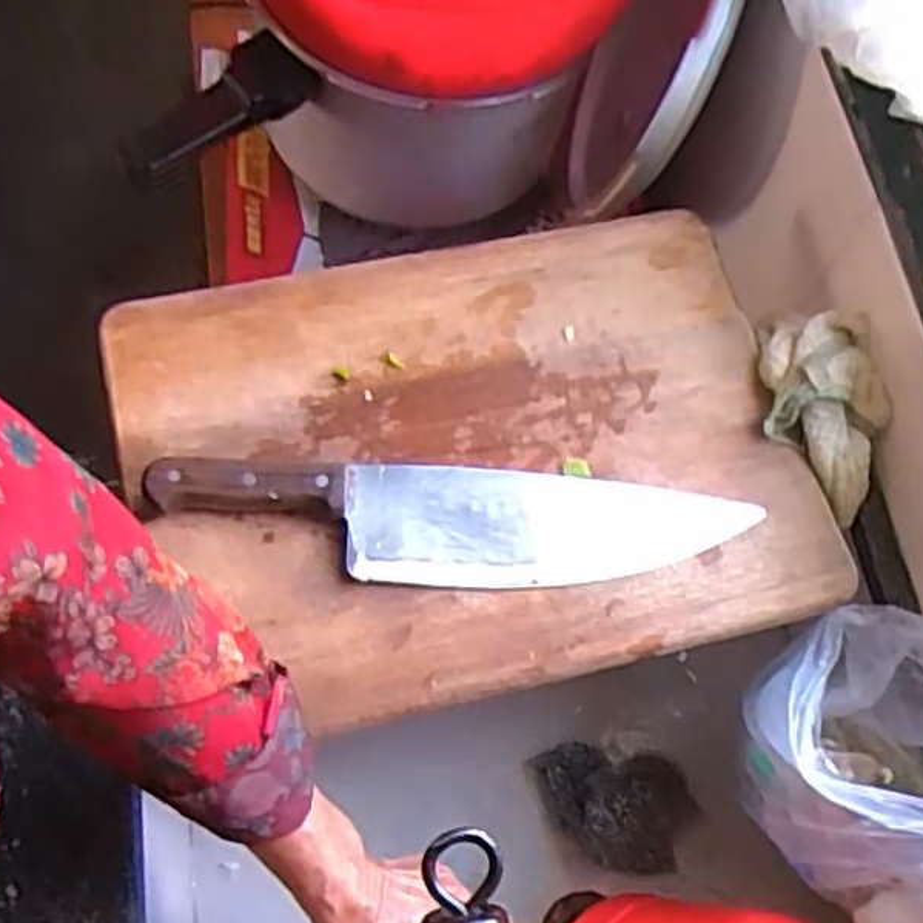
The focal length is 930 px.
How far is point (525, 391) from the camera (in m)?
0.539
